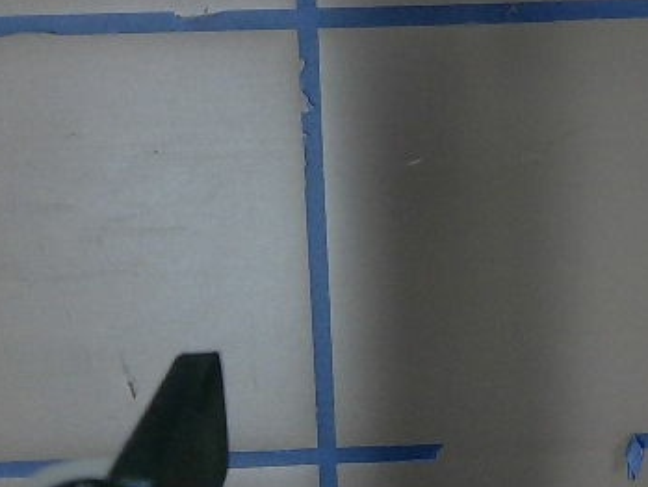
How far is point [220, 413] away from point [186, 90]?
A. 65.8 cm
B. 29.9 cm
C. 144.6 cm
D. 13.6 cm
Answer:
B.
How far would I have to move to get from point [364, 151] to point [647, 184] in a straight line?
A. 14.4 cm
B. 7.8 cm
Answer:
A.
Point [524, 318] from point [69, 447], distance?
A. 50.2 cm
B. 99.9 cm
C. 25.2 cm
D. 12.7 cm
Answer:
C.
